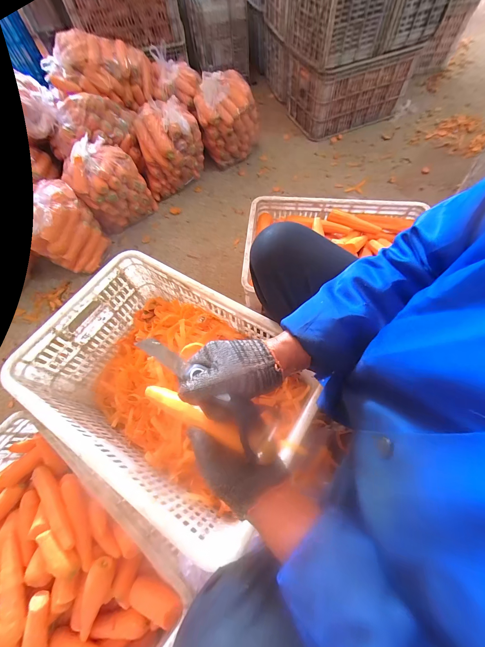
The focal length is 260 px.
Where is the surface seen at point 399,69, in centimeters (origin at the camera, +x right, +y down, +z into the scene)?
(73.7, -119.2, 123.7)

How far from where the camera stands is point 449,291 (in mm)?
199

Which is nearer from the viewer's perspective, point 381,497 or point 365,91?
point 381,497

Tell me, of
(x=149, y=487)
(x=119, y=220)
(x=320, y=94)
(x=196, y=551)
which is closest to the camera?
(x=196, y=551)

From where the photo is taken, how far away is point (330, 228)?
0.81 m

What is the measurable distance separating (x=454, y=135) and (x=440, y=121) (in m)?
0.11

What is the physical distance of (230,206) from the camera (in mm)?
1217

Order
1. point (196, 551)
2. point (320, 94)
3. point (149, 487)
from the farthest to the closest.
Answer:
point (320, 94) → point (149, 487) → point (196, 551)

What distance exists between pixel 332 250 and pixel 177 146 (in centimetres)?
98.9

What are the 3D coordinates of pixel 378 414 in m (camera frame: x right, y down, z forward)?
(0.141, 0.094, 0.272)

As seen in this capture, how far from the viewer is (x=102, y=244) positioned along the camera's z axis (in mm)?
1083

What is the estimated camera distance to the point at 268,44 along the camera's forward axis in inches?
65.35

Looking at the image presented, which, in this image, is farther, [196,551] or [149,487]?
[149,487]

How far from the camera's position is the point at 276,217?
0.87m

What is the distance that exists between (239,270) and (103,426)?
0.68m

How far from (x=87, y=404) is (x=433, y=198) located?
156.2cm

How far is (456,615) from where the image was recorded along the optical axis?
0.540ft

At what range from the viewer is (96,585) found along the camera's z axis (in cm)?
49.5

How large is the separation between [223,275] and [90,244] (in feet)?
1.81

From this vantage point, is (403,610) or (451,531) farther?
(403,610)

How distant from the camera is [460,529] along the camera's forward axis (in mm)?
161

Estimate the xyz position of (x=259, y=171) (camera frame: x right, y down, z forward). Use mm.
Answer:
(86, -761, 1324)

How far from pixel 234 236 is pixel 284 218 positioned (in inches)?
12.33
